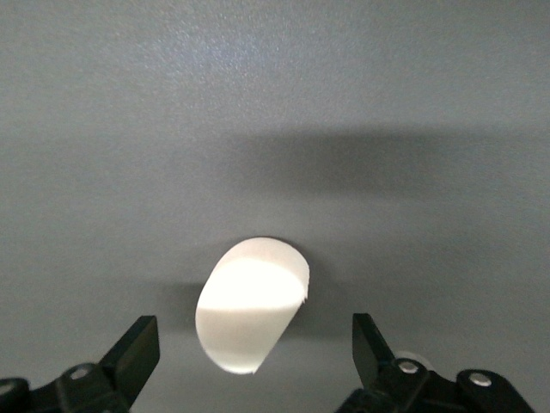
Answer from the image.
The lateral and vertical move bringing the gripper in line with the bun is 1 millimeter to the left and 23 millimeters up.
